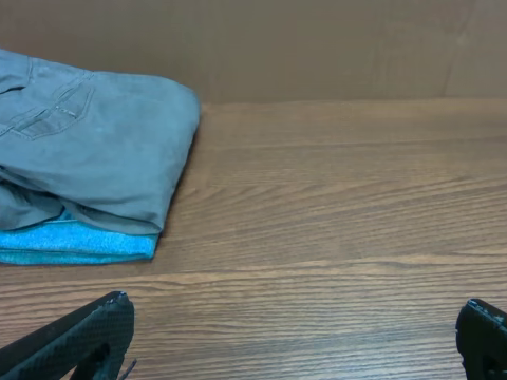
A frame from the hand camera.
Aligning the TCP with the light-blue cloth at [60, 242] requires a shift to the left.
The forward distance from the fingertips along the tool axis to the grey cloth at [77, 133] is 9.9 inches.
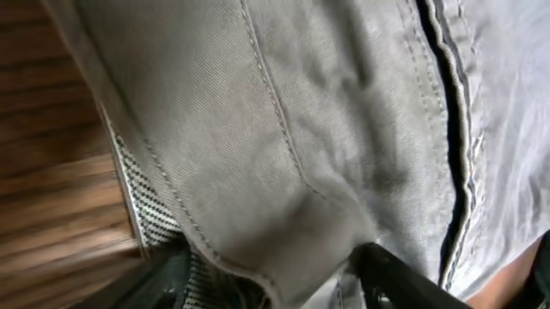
The forward distance from the fingertips along the tool axis to the grey cloth at [271, 99] is 0.8 inches.
